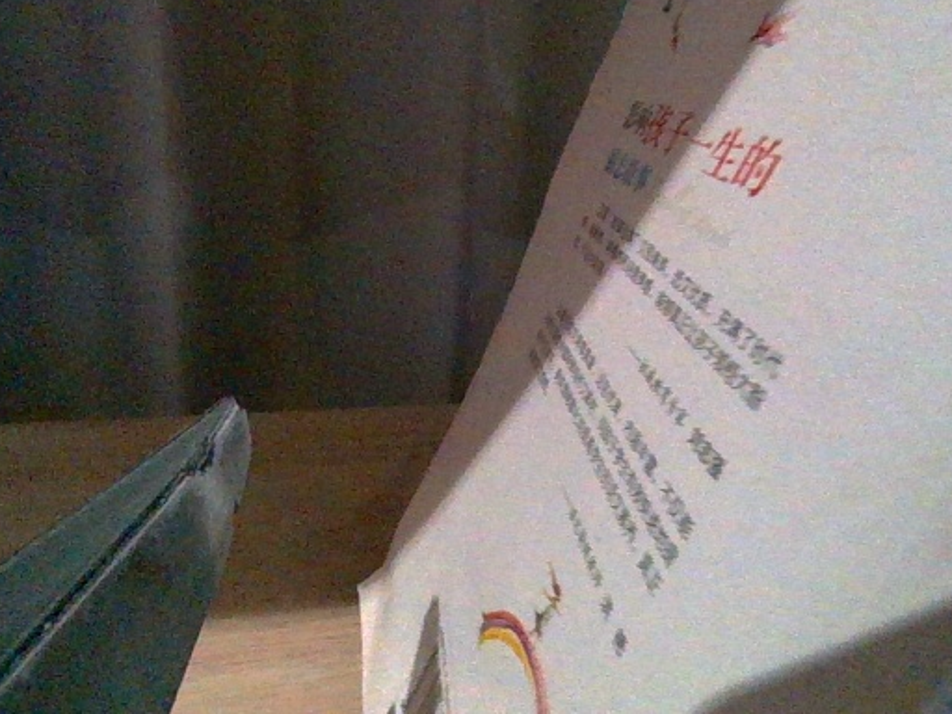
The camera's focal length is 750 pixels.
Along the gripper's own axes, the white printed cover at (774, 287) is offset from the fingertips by 2.5 centimeters right, 2.7 centimeters up and 0.5 centimeters back.
